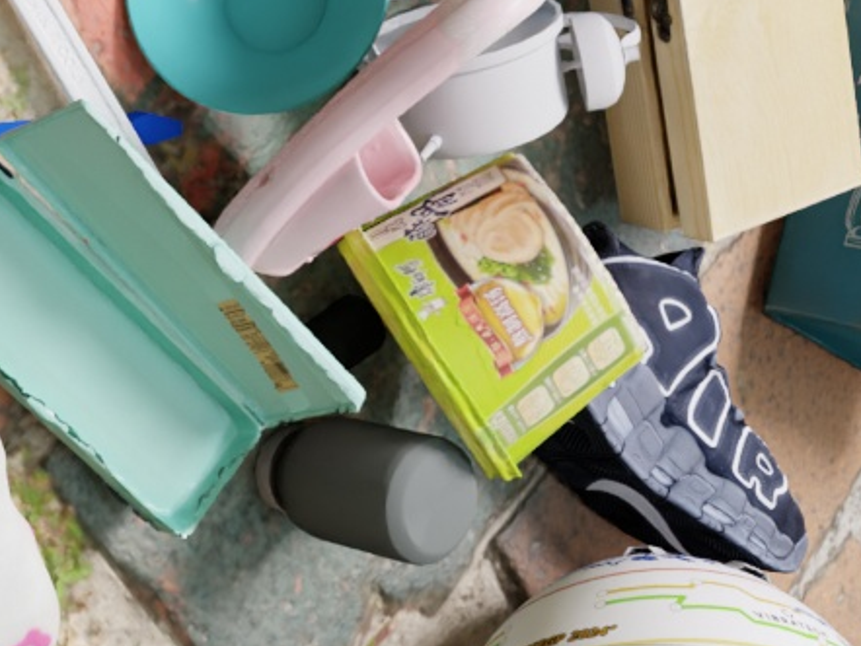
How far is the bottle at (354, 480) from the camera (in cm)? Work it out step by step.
Edge pixels: (254, 458), (481, 515)
True span across the line of sight ≈ 11.0 cm
Apparent span = √((481 - 254)² + (515 - 458)²) = 234 px
Focal length ≈ 1790 px
Distance = focal length × true span / apparent span = 1790 × 11.0 / 234 = 84.1 cm
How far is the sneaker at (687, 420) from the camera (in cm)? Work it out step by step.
Edge pixels: (691, 248), (691, 556)
True span across the line of sight ≈ 17.5 cm
Apparent span = 556 - 248 = 308 px
Distance = focal length × true span / apparent span = 1790 × 17.5 / 308 = 101.7 cm
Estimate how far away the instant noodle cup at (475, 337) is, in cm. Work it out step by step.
Edge pixels: (355, 229), (519, 475)
True span across the line of sight ≈ 14.1 cm
Apparent span = √((519 - 355)² + (475 - 229)²) = 296 px
Distance = focal length × true span / apparent span = 1790 × 14.1 / 296 = 85.3 cm
